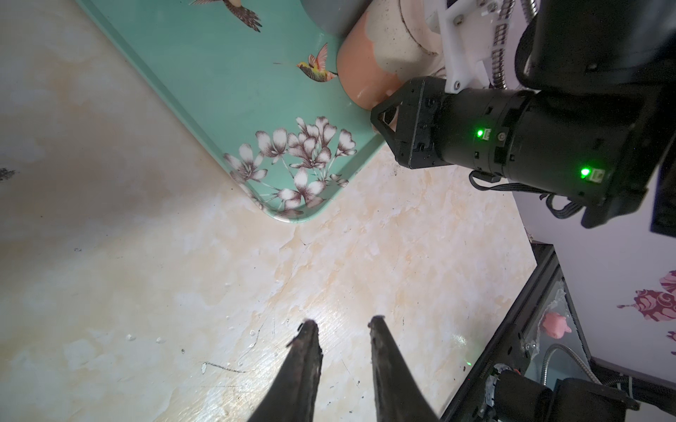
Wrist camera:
**Question:** Move the end effector until it points at the teal flowered tray located at x=190, y=73 — how far in each direction, sideways and vertical, in m?
**Answer:** Left 0.129 m, then up 0.089 m

**Question:** Given the gripper's current pointing direction, how far ahead of the fingertips is the teal flowered tray located at x=190, y=73, in m?
**Answer:** Roughly 0.170 m

